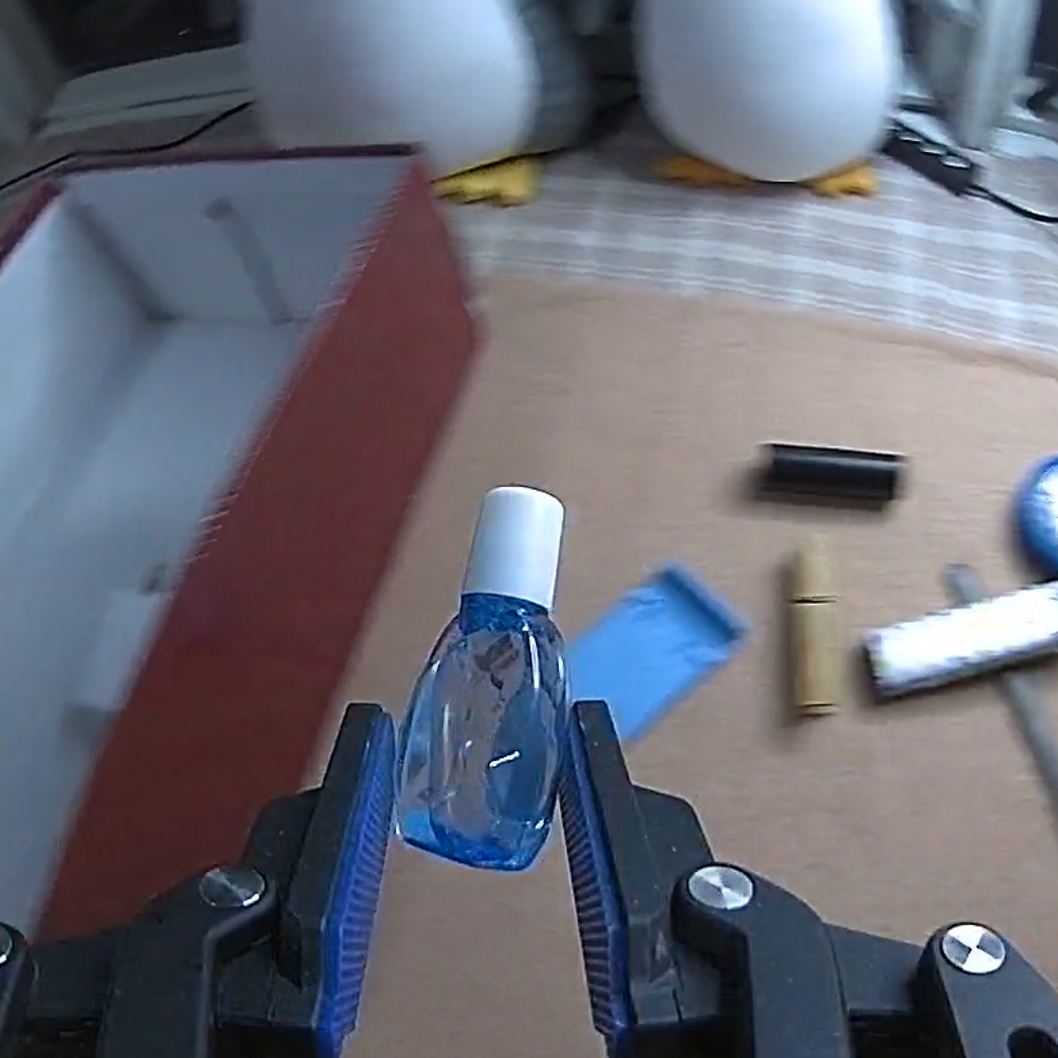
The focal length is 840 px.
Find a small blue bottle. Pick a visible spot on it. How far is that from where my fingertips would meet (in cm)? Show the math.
Where the fingertips would meet: pixel (480, 743), depth ≈ 12.9 cm
Small blue bottle: pixel (484, 765), depth ≈ 11.6 cm
Ahead = object depth - fingertip depth = 11.6 - 12.9 = -1.3 cm
Right of the fingertips ≈ 0.1 cm
Down from the fingertips ≈ 0.0 cm
Total distance = √(ahead² + right² + down²) = √((-1.3)² + 0.1² + 0.0²) = 1.3 cm
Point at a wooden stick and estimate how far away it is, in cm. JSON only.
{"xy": [813, 650], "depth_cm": 24.5}
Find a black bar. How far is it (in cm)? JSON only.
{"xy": [830, 478], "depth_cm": 27.3}
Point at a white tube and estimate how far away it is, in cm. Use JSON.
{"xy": [980, 639], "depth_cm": 23.0}
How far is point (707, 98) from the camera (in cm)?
32.9
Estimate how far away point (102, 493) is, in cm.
35.3
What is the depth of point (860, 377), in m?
0.304
